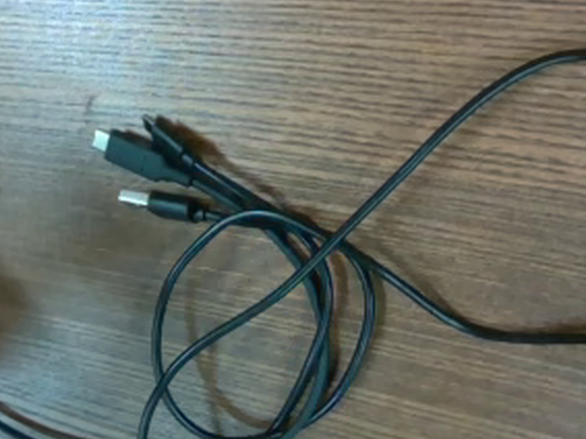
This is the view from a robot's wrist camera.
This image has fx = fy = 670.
Report the point-to-point distance between point (500, 239) and point (543, 73). Answer in centimeters. -> 5.2cm
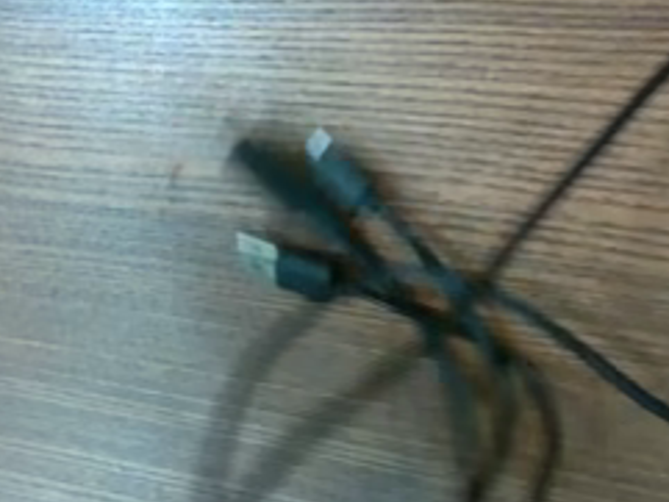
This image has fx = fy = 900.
Report the point-to-point distance between point (101, 48) and point (59, 56). Answer in centimeters. -> 1.4cm
